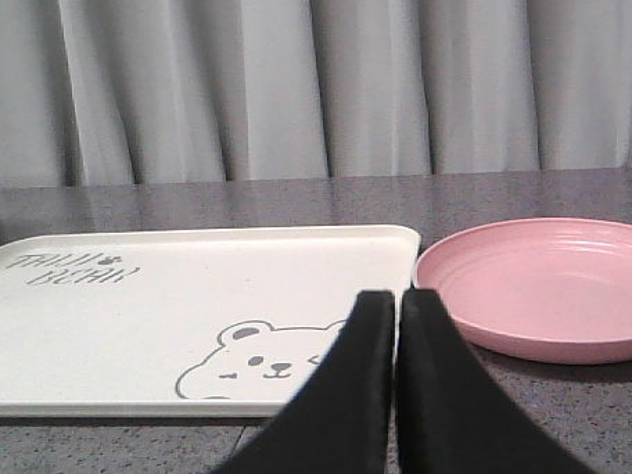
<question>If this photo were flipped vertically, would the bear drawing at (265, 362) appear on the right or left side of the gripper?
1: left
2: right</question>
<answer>1</answer>
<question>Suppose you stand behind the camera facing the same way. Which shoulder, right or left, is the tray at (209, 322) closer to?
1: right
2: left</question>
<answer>2</answer>
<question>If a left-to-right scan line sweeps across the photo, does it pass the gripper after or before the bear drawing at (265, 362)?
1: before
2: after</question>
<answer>2</answer>
